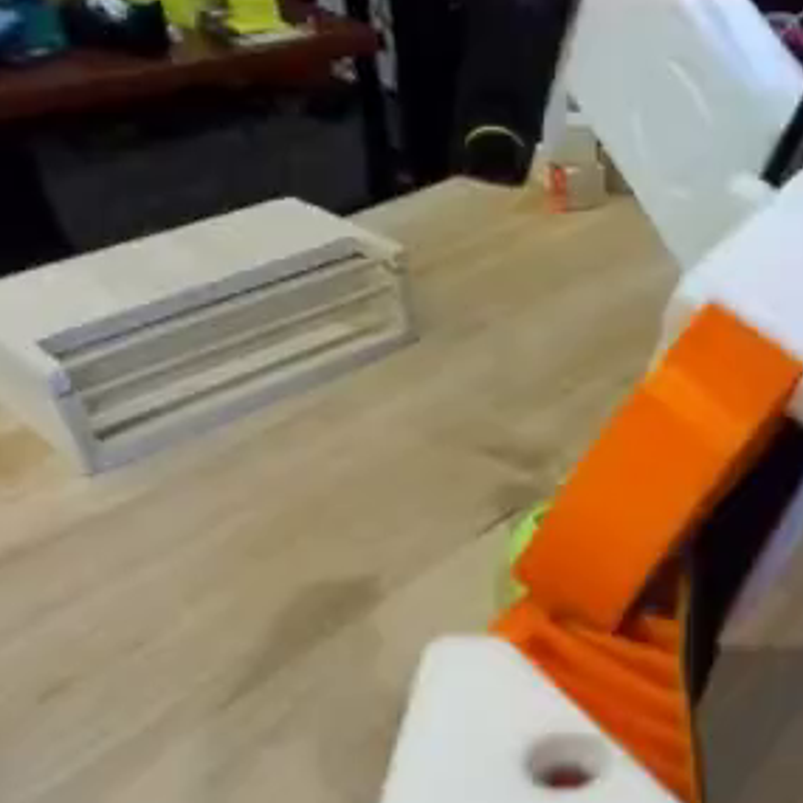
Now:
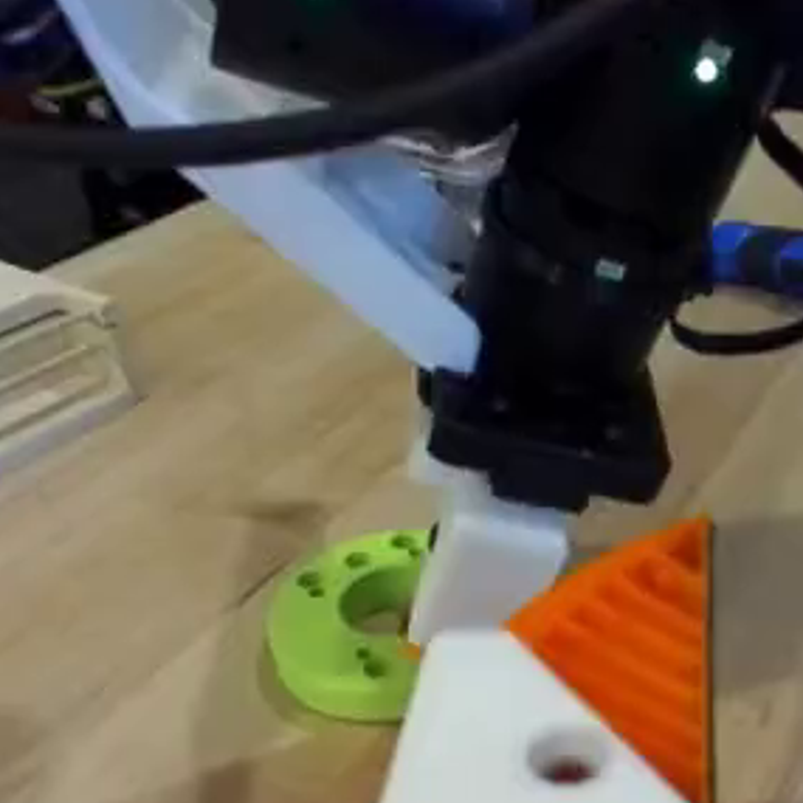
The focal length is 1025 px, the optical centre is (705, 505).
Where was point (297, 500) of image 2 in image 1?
[541, 446]
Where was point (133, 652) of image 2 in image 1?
[391, 561]
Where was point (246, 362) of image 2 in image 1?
[508, 317]
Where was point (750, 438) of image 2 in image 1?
out of view
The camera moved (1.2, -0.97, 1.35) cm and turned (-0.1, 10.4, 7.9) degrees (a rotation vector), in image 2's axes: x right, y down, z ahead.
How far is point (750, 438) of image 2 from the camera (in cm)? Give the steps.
In image 1: out of view, so can't triangulate
Depth ≈ 51.6 cm
